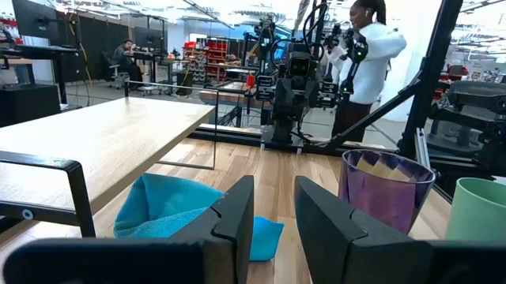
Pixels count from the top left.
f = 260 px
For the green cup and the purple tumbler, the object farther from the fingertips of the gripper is the green cup.
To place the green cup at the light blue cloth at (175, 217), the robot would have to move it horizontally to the left in the image.
